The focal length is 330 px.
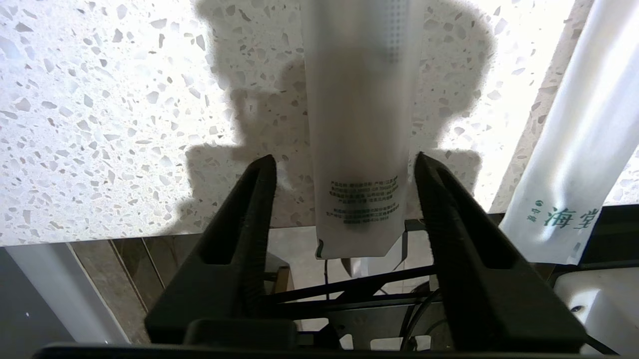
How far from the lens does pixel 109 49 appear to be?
0.107m

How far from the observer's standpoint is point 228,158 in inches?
4.97

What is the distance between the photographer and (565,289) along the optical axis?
26.8 centimetres

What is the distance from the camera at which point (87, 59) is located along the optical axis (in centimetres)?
10.8

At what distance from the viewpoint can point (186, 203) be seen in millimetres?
137

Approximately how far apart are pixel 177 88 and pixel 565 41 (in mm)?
130

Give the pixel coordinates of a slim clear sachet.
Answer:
(356, 124)

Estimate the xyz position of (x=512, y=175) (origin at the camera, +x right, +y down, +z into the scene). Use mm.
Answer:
(77, -3, 128)

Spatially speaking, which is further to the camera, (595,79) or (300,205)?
(300,205)

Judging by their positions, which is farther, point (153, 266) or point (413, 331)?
point (153, 266)

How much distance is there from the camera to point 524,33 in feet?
0.336

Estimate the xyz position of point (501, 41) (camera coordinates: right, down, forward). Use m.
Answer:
(0.058, -0.046, 0.104)

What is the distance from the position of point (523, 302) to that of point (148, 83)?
0.420ft

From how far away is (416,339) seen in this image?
27.4 centimetres

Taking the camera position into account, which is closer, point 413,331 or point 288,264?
point 413,331

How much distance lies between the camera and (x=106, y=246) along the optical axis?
0.487 meters

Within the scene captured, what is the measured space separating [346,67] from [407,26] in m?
0.022

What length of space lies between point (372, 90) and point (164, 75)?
0.071 meters
